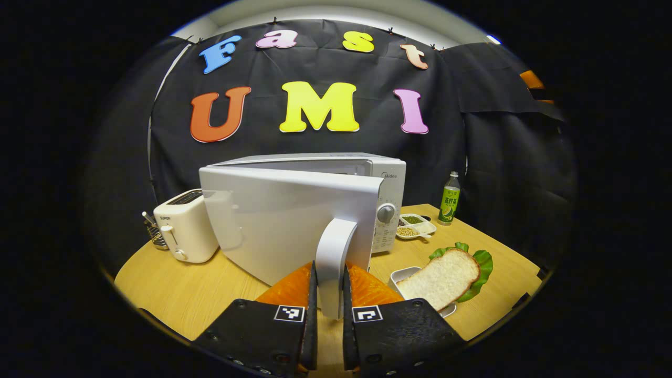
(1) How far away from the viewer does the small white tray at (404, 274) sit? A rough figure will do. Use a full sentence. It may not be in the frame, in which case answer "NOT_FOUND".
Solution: Looking through the camera, the small white tray at (404, 274) is about 10 inches away.
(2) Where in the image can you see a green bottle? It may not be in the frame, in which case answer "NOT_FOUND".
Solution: (450, 200)
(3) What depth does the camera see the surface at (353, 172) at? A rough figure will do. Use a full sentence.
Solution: The camera depth at the surface at (353, 172) is 12 inches.
